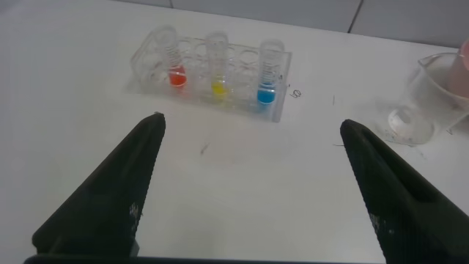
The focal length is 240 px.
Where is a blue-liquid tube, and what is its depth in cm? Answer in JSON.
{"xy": [272, 48], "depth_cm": 29.4}
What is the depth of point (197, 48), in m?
0.48
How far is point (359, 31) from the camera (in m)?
0.48
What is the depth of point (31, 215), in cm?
31.5
